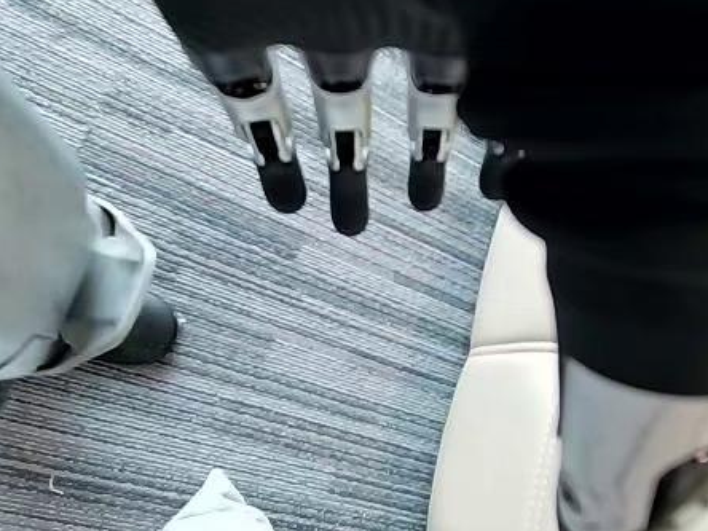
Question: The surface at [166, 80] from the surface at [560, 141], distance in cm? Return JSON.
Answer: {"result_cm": 51.6}

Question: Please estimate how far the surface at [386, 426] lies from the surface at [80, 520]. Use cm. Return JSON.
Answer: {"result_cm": 27.9}

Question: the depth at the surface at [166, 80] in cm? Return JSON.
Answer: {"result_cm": 50.2}

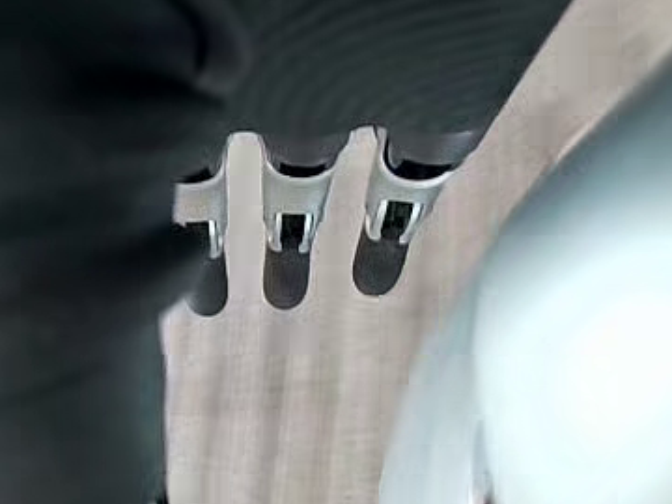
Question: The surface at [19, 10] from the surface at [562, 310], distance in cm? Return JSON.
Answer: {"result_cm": 9.2}

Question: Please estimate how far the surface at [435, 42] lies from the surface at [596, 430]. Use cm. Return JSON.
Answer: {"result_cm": 6.5}

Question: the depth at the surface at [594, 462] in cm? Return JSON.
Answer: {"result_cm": 9.6}

